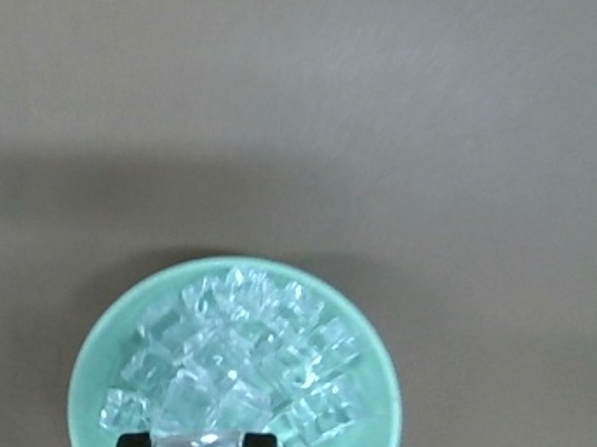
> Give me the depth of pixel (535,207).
31.6 cm
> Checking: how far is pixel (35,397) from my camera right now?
31.7 cm
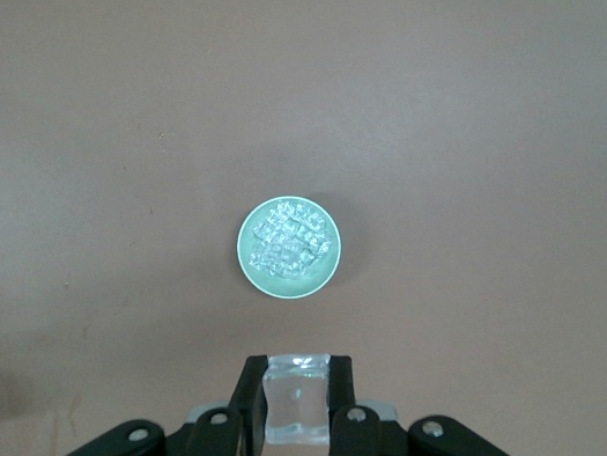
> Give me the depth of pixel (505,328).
63.8 cm
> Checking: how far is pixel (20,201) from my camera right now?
63.7 cm
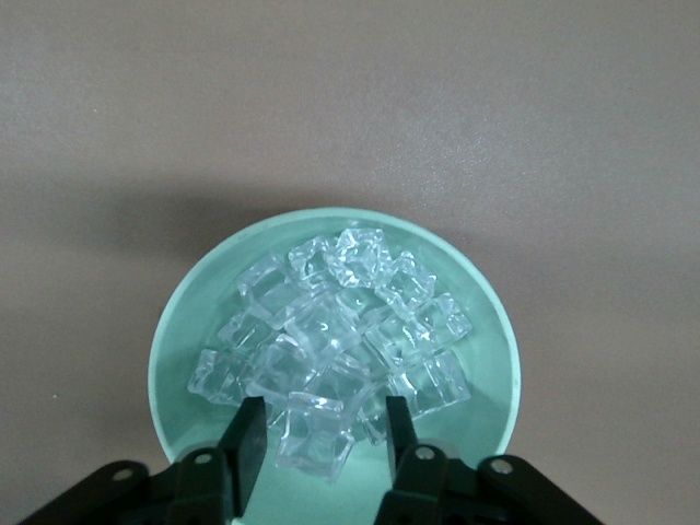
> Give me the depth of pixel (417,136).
18.7 cm
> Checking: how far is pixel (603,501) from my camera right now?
21.8 cm
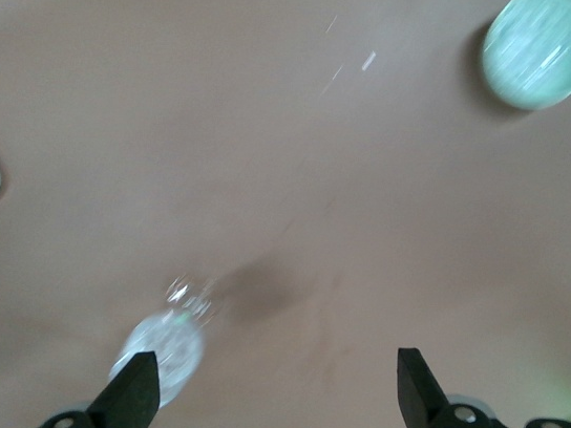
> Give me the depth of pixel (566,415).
60.0 cm
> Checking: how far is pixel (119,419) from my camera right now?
12.0 cm
